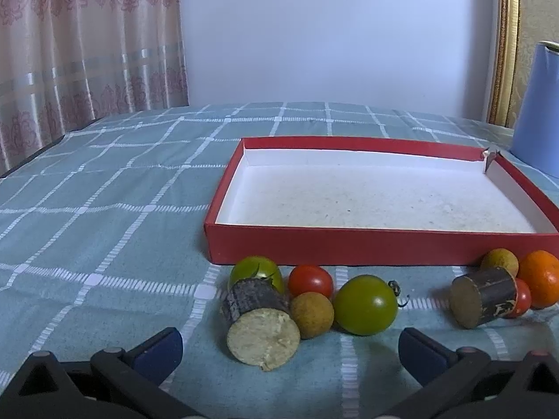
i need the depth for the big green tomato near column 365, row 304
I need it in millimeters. Close to 169 mm.
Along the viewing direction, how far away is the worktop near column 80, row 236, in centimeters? Estimated at 26.0 cm.
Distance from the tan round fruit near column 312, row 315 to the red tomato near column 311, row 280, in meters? Just about 0.026 m.
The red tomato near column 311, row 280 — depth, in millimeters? 188 mm.
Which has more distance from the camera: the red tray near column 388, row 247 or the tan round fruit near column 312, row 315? The red tray sits farther back.
